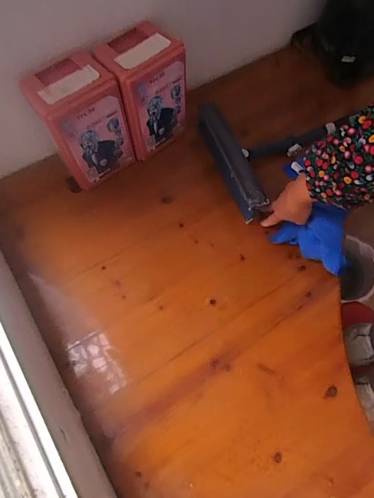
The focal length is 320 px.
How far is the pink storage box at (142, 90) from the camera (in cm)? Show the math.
Endpoints: (128, 29), (174, 139)
True size ~ 24.1 cm
Size in pixels = sqrt((174 - 128)**2 + (139 - 29)**2) = 119 px
Depth = focal length * true size / size in pixels = 320 * 24.1 / 119 = 64.8 cm
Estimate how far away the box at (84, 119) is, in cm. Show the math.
Endpoints: (56, 62), (118, 170)
True size ~ 24.1 cm
Size in pixels = sqrt((118 - 56)**2 + (170 - 62)**2) = 125 px
Depth = focal length * true size / size in pixels = 320 * 24.1 / 125 = 61.7 cm
